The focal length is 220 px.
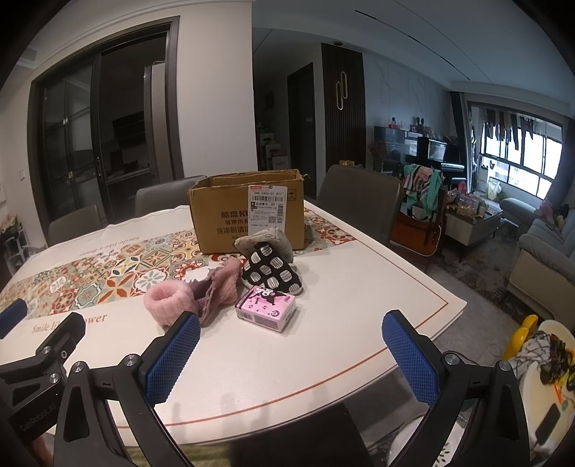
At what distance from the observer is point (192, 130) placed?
135.5cm

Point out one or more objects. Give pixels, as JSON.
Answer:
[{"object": "window", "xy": [518, 162]}]

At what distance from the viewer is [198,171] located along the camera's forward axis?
59.65 inches

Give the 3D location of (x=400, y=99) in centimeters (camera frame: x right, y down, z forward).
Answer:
(174.9, -236.9, 263.6)

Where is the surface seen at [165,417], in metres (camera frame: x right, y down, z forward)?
(-0.138, 0.187, 0.160)

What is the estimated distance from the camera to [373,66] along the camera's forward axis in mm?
2262

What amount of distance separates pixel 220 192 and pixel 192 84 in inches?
57.62

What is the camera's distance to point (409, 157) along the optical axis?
121.99 inches

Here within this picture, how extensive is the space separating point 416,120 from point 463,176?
150.7 cm

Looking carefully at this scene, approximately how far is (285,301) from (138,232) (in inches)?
24.49

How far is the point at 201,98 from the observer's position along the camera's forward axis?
126.4 centimetres

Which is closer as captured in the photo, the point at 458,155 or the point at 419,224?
the point at 419,224

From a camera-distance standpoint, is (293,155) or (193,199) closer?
(193,199)

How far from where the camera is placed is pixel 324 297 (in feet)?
1.119

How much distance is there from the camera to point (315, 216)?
0.641m

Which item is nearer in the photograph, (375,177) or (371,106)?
(375,177)

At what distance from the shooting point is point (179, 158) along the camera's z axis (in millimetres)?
1416

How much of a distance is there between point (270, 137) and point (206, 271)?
4166 mm
